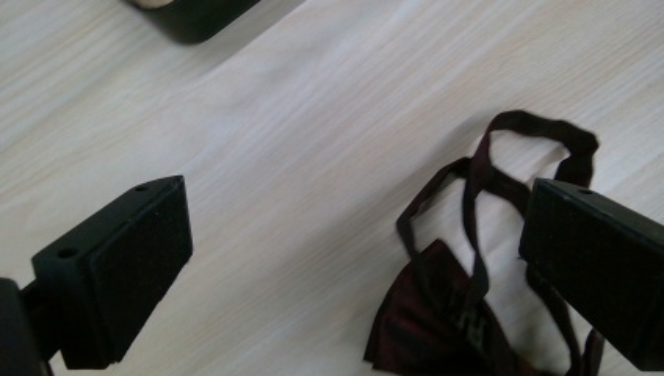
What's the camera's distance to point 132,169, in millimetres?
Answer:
162 millimetres
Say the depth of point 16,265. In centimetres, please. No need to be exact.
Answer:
16 centimetres
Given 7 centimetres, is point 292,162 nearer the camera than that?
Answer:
no
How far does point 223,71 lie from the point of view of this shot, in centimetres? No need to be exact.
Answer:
16 centimetres
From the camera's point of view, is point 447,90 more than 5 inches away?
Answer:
yes
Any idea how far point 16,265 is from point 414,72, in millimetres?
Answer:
210 millimetres
